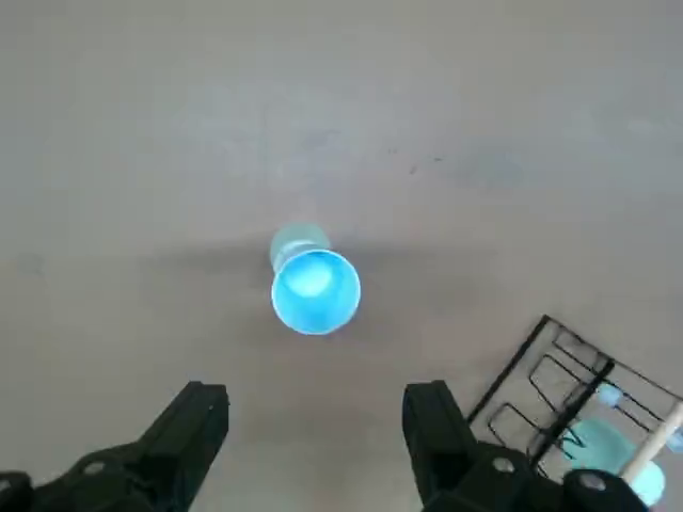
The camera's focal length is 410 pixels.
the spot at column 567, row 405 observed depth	23 inches
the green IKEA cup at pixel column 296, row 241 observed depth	17 inches
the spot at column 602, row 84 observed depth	20 inches
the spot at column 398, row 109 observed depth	19 inches
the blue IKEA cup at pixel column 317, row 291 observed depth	17 inches
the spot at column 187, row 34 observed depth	18 inches
